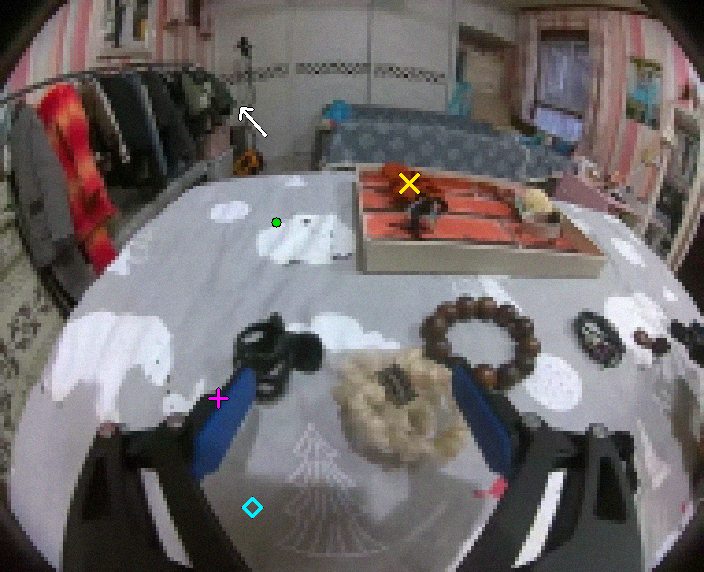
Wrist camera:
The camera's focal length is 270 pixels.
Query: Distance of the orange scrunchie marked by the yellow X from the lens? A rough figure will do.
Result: 35 cm
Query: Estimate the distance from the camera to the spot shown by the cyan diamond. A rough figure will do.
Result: 10 cm
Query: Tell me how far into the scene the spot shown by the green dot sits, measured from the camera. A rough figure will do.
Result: 31 cm
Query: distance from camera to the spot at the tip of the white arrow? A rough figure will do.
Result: 260 cm
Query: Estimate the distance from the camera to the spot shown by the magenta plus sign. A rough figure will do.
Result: 8 cm
